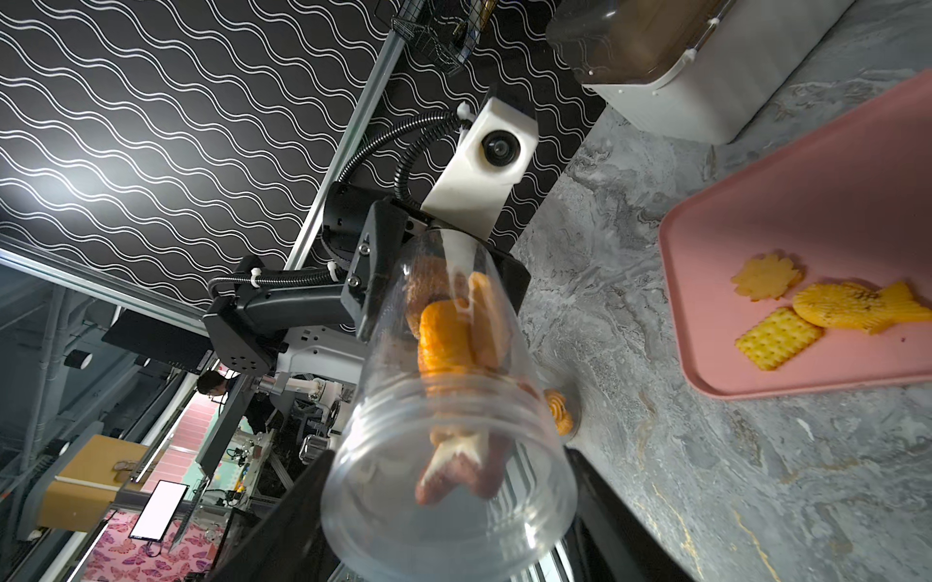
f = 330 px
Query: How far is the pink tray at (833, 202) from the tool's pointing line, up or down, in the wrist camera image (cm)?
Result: up: 2 centimeters
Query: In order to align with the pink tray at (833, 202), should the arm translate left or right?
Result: right
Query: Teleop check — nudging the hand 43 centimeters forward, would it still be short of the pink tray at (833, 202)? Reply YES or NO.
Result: NO
